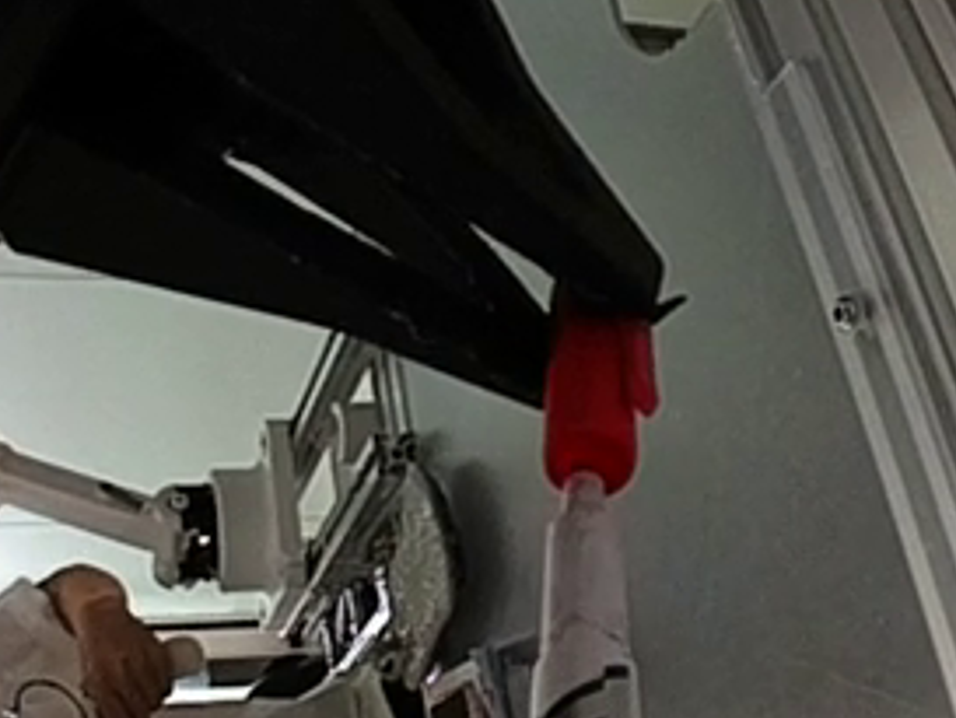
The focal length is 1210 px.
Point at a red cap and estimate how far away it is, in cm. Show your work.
Position in the image: (600, 366)
Endpoints: (546, 400), (658, 409)
Span in the image = √((658 - 546)² + (409 - 400)²) = 112 px
Actual span ≈ 1.4 cm
Depth = focal length · actual span / span in the image = 1210 · 1.4 / 112 = 15.1 cm
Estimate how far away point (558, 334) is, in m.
0.149
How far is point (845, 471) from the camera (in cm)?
35.3
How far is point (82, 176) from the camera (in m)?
0.132
